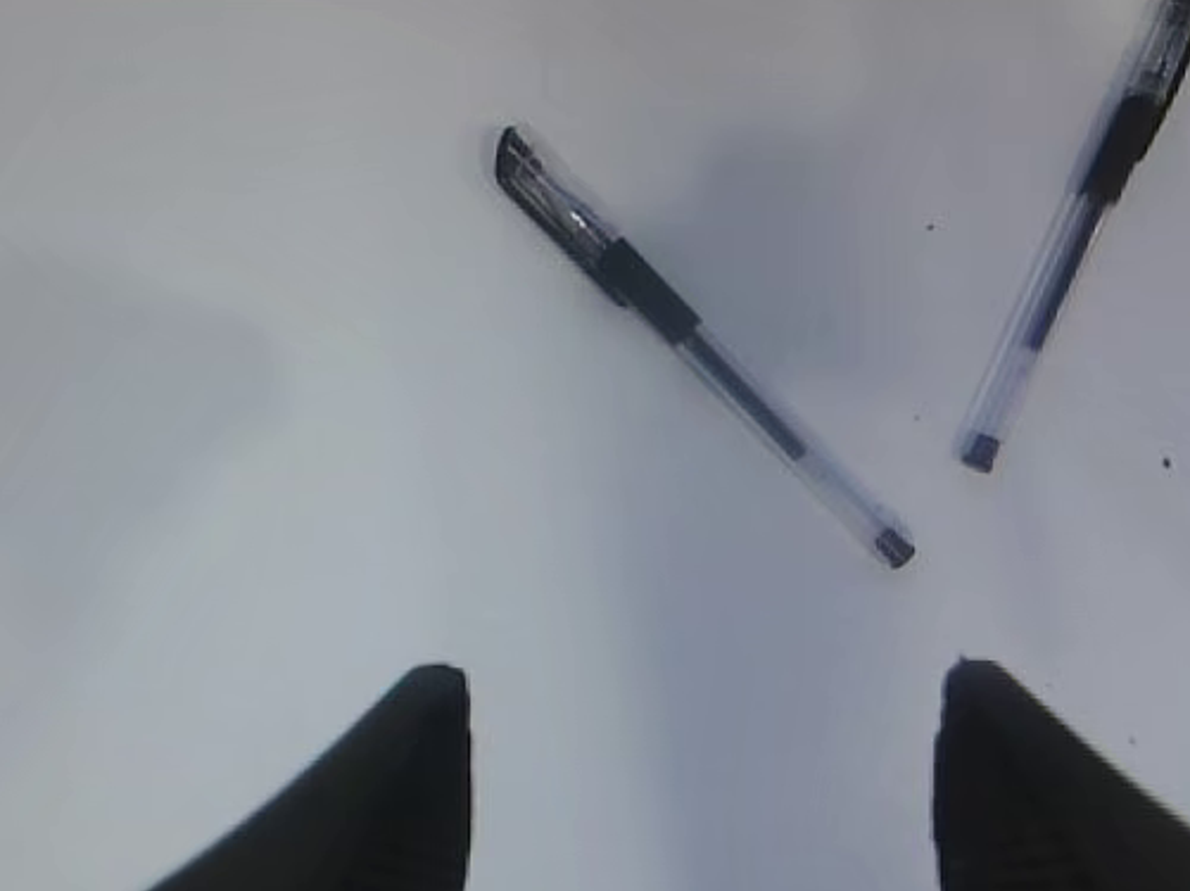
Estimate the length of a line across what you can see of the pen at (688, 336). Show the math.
True size: about 15.1 cm
Opposite edges: (499, 147), (911, 558)
Size in pixels = sqrt((911 - 499)^2 + (558 - 147)^2) = 582 px
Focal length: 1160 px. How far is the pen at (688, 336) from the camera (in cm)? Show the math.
Distance from the camera = focal length * true size / size in pixels = 1160 * 15.1 / 582 = 30.1 cm
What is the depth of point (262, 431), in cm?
28.9
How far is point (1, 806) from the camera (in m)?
0.28
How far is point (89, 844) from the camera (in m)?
0.28
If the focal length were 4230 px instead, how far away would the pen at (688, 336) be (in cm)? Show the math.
Distance from the camera = focal length * true size / size in pixels = 4230 * 15.1 / 582 = 109.7 cm
